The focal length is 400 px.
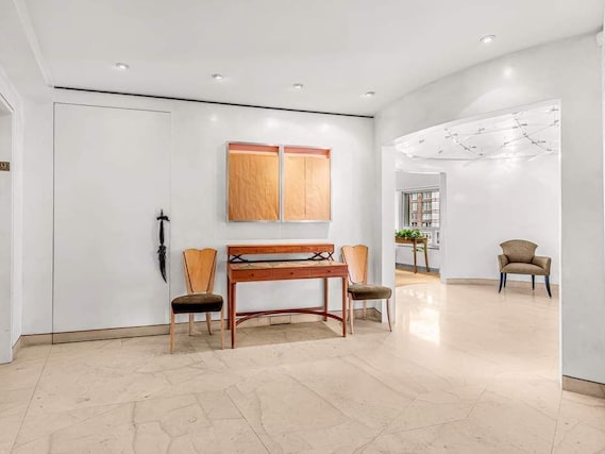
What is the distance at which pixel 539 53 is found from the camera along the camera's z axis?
328cm

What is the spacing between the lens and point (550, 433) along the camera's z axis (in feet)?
8.18

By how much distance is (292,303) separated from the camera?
202 inches

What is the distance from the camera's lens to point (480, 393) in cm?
304

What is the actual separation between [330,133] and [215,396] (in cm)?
350

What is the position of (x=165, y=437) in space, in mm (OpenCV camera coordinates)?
(-827, 1269, 2426)

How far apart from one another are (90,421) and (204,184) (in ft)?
9.12

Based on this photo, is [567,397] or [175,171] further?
[175,171]

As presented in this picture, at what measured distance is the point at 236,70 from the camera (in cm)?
388

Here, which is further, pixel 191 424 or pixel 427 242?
pixel 427 242

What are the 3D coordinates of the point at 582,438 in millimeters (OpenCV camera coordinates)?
(1679, 1270, 2440)

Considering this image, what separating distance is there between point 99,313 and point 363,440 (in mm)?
3286

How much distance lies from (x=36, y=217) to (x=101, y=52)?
1.90 metres

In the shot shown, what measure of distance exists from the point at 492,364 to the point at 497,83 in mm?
2503

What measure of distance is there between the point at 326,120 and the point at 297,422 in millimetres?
3761

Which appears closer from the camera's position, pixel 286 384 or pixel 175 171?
pixel 286 384

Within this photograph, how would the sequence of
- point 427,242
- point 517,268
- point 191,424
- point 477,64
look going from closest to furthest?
point 191,424 < point 477,64 < point 517,268 < point 427,242

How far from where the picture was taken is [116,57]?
356cm

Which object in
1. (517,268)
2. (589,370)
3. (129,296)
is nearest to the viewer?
(589,370)

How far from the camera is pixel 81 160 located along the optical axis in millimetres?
4326

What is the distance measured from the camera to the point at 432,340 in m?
4.41

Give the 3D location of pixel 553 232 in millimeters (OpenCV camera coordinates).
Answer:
(4672, 98, 7559)

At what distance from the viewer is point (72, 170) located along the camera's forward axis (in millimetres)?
4302
